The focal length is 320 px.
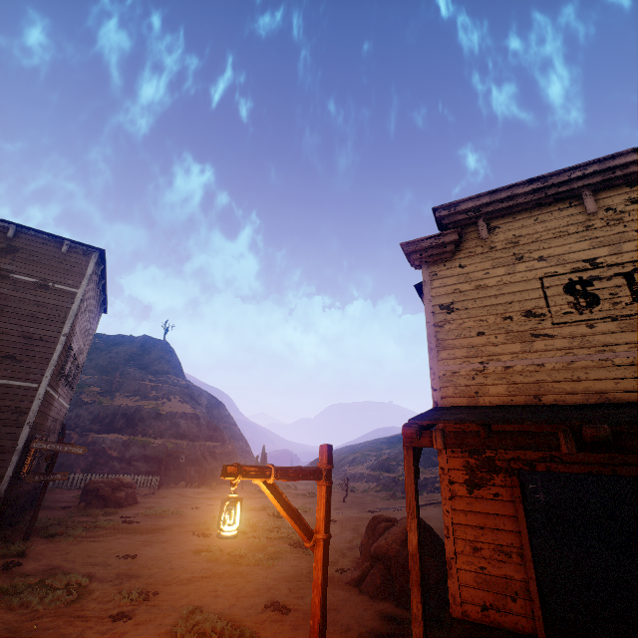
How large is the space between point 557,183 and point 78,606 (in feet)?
44.4

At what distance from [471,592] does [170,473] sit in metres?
28.4

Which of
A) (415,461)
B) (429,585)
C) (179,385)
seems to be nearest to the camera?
(415,461)

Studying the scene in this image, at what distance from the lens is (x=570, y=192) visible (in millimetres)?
6574

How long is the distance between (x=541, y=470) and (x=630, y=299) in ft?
10.9

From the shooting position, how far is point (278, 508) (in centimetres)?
412

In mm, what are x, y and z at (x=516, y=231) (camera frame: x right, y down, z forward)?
(4289, -1891, 6914)

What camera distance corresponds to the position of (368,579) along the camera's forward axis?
28.3ft

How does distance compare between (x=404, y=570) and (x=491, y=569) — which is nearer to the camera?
(x=491, y=569)

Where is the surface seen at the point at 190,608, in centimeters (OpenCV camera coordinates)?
(-275, 621, 684)

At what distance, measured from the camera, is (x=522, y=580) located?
4.86 m

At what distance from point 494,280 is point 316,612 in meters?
6.46

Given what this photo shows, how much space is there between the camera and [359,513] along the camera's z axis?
20000mm

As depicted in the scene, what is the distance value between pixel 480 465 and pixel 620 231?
16.6ft

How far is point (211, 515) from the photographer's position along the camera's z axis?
55.5 ft

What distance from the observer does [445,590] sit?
780 cm

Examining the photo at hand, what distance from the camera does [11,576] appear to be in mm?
8102

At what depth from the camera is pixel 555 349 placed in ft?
18.9

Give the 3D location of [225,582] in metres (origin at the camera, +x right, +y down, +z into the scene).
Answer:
(-2.51, 7.11, 8.60)

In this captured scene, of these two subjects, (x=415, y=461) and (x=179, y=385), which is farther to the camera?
(x=179, y=385)

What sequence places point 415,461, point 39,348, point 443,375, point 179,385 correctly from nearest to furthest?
point 415,461, point 443,375, point 39,348, point 179,385

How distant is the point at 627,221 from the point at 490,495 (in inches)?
223

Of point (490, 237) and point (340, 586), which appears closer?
point (490, 237)
